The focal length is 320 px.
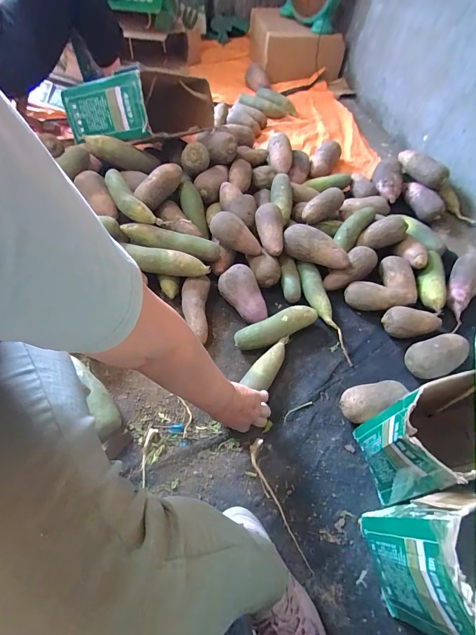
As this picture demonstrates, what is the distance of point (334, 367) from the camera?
70.0 cm

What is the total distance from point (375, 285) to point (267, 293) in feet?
0.85

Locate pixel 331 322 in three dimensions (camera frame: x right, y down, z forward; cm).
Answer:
(21.2, 1.2, 73.0)

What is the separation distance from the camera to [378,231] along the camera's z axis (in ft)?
2.66

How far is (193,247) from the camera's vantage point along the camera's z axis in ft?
2.49

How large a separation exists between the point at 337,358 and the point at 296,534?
34.3 centimetres

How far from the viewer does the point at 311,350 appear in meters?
0.73

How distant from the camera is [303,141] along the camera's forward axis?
45.22 inches

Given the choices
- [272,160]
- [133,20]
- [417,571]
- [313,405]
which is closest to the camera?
[417,571]

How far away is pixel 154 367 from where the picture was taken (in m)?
0.33

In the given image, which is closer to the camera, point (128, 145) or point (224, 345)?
point (224, 345)

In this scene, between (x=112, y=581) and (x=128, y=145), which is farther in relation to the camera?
(x=128, y=145)

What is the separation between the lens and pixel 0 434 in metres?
0.21

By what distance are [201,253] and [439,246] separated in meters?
0.61

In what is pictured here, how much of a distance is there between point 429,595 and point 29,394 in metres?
0.47

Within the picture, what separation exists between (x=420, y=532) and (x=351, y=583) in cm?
21.1

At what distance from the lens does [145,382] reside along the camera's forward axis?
0.68 meters

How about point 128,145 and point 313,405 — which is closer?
point 313,405

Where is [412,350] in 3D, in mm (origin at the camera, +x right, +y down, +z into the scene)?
(361, 68, 666)

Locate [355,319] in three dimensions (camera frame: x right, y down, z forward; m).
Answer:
(0.276, 0.005, 0.759)

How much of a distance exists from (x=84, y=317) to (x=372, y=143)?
139.5 cm

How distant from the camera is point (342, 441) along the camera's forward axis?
62.0 centimetres

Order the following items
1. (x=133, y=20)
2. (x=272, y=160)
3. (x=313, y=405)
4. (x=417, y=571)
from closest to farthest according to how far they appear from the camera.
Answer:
(x=417, y=571) → (x=313, y=405) → (x=272, y=160) → (x=133, y=20)
